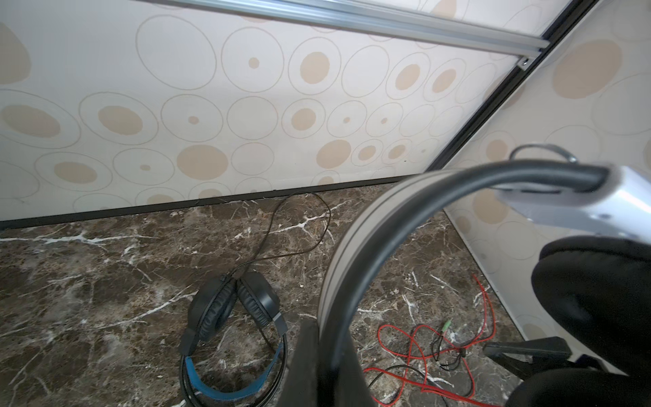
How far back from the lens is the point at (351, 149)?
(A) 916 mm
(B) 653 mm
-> (B)
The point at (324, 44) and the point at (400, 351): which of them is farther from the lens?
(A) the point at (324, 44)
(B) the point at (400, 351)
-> (B)
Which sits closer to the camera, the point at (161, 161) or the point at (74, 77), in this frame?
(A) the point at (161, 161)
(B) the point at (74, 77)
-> (B)
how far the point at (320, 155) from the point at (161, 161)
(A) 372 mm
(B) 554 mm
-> (A)
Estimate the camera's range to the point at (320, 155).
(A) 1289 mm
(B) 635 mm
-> (B)
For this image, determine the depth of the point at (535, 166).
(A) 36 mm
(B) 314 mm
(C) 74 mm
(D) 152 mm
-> (C)
